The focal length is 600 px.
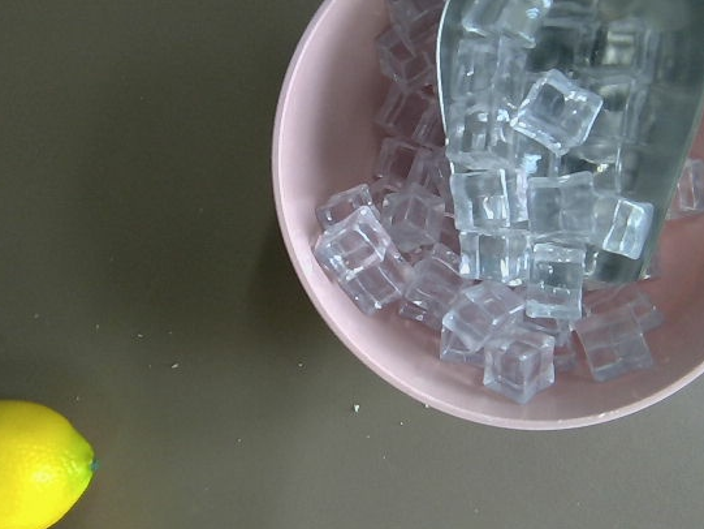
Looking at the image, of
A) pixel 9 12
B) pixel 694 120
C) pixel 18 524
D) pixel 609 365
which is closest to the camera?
pixel 694 120

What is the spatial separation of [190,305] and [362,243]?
0.398 feet

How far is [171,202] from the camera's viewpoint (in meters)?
0.326

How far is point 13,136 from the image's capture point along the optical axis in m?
0.325

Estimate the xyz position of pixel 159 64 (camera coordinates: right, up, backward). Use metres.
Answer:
(-0.104, 0.108, -0.325)

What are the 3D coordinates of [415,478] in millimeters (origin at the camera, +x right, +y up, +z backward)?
(35, -117, -328)

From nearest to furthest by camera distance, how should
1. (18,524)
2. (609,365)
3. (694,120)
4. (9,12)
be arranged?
(694,120), (609,365), (18,524), (9,12)

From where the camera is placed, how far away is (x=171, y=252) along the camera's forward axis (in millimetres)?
326

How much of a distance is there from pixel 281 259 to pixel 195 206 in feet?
0.179

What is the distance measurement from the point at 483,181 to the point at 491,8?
0.066m

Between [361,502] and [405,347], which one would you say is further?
[361,502]

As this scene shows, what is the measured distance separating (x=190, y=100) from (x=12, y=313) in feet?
0.489

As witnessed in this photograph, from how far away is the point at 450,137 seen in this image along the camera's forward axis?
24.0 cm

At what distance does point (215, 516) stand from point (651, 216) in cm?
26.4

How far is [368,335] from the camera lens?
24.8 centimetres

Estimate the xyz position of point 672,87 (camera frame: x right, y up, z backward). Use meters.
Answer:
(0.123, 0.068, -0.228)

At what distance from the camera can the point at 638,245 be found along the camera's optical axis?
0.239 metres

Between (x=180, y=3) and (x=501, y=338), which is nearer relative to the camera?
(x=501, y=338)

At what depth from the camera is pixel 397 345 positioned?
0.866ft

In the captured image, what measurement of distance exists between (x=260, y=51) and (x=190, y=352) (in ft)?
0.547

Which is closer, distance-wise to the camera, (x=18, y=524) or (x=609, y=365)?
(x=609, y=365)

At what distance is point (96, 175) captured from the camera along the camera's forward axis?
0.325m

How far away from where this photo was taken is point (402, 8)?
25.8cm
